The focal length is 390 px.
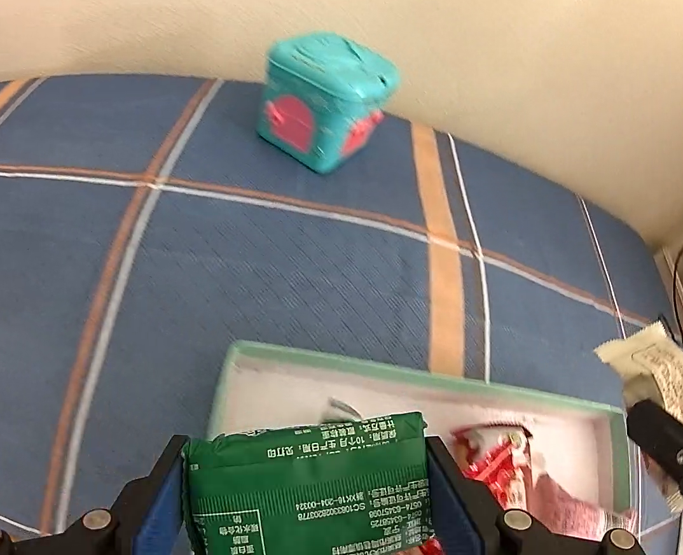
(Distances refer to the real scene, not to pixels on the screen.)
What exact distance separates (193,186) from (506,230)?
0.848ft

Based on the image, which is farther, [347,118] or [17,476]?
[347,118]

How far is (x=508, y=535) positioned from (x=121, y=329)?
20.1cm

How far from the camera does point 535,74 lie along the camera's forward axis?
343 millimetres

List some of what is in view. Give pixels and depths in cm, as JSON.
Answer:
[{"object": "blue plaid cloth", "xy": [241, 262], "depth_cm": 22.9}, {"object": "green snack packet", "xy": [306, 510], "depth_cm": 8.8}, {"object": "teal toy box", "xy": [324, 102], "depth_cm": 24.1}, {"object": "open mint-edged box", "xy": [234, 362], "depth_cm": 18.0}]

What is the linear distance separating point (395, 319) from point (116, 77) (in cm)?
34.3

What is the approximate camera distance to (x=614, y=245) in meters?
0.410

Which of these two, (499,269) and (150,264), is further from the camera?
(499,269)

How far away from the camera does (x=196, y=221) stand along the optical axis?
23.5 cm

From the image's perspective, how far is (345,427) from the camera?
100 millimetres

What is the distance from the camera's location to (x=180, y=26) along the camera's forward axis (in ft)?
1.022

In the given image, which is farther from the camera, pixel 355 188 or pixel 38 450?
pixel 355 188

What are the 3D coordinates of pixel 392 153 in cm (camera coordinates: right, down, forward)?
(4.7, -11.2, 33.6)

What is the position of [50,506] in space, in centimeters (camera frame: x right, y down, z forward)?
(-14.3, 10.8, 12.8)

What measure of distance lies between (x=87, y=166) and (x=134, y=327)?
141 mm

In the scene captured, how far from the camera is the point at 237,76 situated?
1.193ft

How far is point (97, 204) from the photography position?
221 millimetres

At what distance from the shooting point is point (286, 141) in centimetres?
28.4
